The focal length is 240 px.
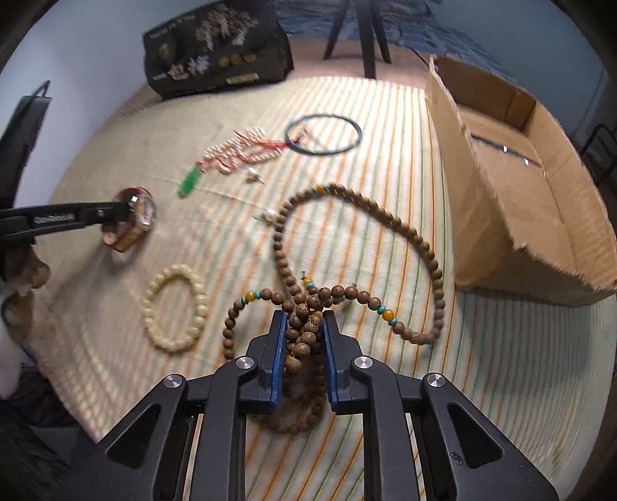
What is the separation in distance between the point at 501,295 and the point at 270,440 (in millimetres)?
174

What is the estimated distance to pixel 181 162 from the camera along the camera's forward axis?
20.5 cm

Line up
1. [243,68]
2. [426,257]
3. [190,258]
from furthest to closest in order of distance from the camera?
[243,68] → [190,258] → [426,257]

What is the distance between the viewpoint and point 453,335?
0.12 m

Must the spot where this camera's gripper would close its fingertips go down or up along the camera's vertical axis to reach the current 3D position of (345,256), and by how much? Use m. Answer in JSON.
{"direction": "up", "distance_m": 0.037}

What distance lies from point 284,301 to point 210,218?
91 millimetres

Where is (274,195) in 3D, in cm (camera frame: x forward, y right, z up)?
(17.1, -2.2, 4.5)

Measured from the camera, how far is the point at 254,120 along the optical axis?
0.22 metres

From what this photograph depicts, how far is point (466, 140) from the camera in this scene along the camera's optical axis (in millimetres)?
99

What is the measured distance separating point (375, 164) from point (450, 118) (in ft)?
0.24

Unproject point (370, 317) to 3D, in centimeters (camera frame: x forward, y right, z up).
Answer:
(12.8, 3.8, -3.5)

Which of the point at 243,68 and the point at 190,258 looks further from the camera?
the point at 243,68

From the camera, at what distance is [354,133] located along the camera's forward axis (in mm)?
192

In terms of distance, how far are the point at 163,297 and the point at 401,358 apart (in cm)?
16.1

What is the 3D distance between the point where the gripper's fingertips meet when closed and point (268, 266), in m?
0.04

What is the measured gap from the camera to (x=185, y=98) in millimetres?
274

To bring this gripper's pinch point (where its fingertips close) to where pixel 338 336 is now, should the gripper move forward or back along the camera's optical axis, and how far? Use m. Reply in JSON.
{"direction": "back", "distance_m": 0.034}

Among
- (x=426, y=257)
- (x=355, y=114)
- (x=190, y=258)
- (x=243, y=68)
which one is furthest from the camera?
(x=243, y=68)

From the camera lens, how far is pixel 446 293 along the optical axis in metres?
0.13

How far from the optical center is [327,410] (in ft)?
0.36

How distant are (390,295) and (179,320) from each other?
0.14 metres

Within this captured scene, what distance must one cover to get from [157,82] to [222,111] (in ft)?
0.56

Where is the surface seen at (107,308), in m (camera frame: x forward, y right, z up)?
(0.151, -0.172, -0.045)

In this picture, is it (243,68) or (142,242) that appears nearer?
(142,242)

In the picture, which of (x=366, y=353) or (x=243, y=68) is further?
(x=243, y=68)

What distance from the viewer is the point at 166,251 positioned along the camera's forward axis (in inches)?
6.42

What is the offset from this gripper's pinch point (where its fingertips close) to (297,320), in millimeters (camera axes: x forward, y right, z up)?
(-13, -4, 5)
